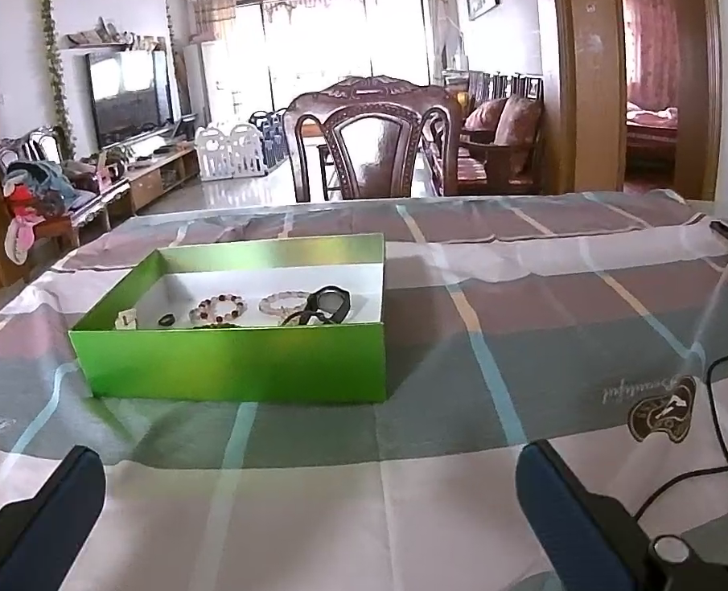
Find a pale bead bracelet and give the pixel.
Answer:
[281,301]

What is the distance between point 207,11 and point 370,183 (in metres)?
5.524

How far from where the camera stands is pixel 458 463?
1.072 feet

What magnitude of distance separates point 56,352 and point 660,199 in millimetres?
1033

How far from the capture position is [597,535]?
77 mm

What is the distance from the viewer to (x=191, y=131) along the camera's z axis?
217.02 inches

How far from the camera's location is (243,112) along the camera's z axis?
5.708 meters

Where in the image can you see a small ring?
(166, 320)

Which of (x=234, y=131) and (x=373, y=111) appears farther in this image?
(x=234, y=131)

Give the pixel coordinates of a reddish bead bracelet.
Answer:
(218, 311)

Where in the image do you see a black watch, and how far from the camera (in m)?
[331, 302], 0.514 m

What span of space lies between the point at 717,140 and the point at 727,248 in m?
0.648

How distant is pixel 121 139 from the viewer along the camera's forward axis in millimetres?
4243

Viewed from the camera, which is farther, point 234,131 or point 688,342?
point 234,131

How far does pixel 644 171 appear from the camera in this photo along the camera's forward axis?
3.235m

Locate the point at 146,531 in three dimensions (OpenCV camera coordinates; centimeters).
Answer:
(-13.8, 15.4, 27.3)

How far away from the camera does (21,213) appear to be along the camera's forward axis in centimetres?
261.8

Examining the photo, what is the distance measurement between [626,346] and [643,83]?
15.901 feet

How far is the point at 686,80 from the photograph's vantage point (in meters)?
2.573

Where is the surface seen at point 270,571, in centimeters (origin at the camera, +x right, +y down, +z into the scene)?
(-5.1, 15.9, 25.1)

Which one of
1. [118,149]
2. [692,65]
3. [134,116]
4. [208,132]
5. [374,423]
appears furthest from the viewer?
[208,132]
